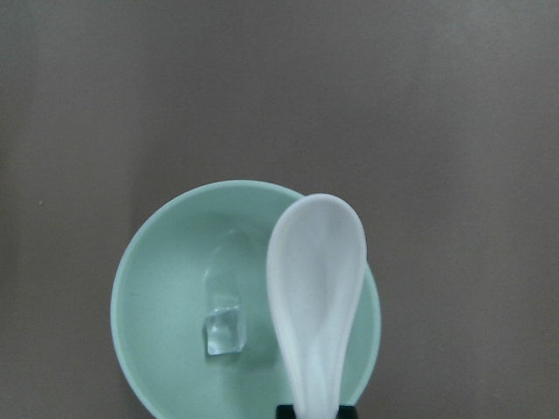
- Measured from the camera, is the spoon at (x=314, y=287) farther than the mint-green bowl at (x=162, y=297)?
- no
